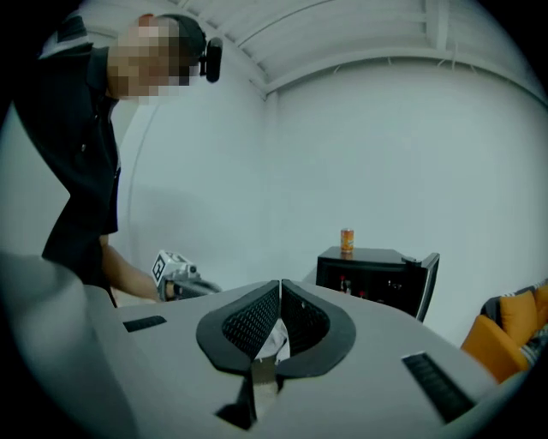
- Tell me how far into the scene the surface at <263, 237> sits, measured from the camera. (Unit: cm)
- Depth: 111.9 centimetres.
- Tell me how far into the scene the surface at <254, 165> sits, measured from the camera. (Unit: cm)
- Depth: 103.5 centimetres.
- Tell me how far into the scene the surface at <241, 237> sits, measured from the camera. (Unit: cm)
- Depth: 92.9 centimetres.
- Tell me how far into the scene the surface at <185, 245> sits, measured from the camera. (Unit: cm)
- Depth: 60.9 centimetres.
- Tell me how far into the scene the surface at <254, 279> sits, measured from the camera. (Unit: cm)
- Depth: 102.7 centimetres.
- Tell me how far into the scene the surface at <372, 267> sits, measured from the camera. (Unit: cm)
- Depth: 39.1 centimetres.
